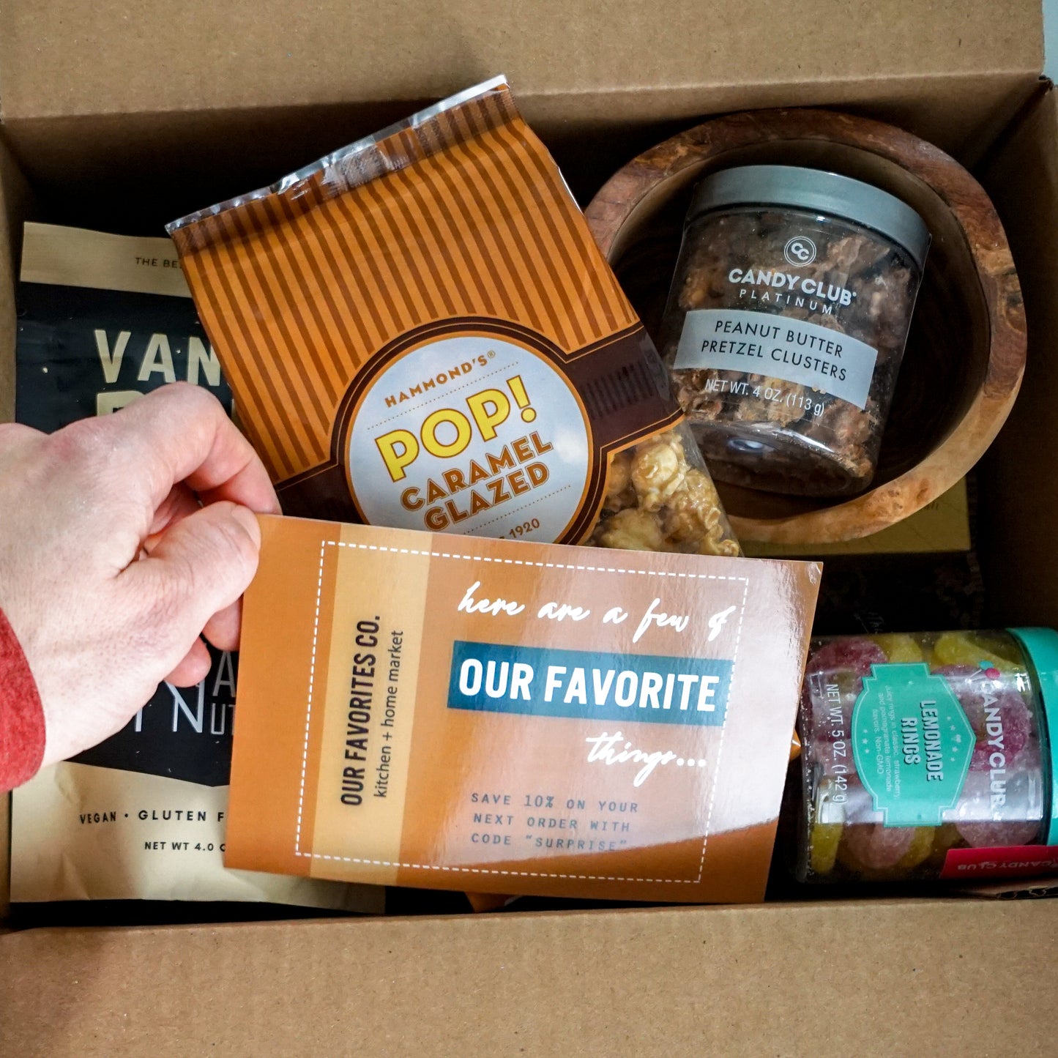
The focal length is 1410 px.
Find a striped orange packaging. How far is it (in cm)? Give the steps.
Position in the image: (444, 345)
Edge pixels: (241, 197), (736, 548)
Size in the image = √((736 - 241)² + (548 - 197)²) = 607 px
Physical size ≈ 18.6 cm
Depth = focal length × physical size / size in the image = 1410 × 18.6 / 607 = 43.2 cm
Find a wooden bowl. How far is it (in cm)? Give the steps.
Position in the image: (941, 323)
Edge pixels: (697, 126), (983, 449)
Size in the image = √((983 - 697)² + (449 - 126)²) = 431 px
Physical size ≈ 14.2 cm
Depth = focal length × physical size / size in the image = 1410 × 14.2 / 431 = 46.5 cm
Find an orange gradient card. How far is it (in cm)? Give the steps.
Position in the image: (513, 712)
Edge pixels: (238, 703), (793, 725)
Size in the image = √((793 - 238)² + (725 - 703)²) = 555 px
Physical size ≈ 16.3 cm
Depth = focal length × physical size / size in the image = 1410 × 16.3 / 555 = 41.4 cm
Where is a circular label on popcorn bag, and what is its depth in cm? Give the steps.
Position in the image: (471, 441)
Edge pixels: (348, 433), (589, 449)
Size in the image = √((589 - 348)² + (449 - 433)²) = 242 px
Physical size ≈ 7.4 cm
Depth = focal length × physical size / size in the image = 1410 × 7.4 / 242 = 43.1 cm
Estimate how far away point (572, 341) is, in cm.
43.2
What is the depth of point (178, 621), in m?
0.380
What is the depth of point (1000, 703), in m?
0.429
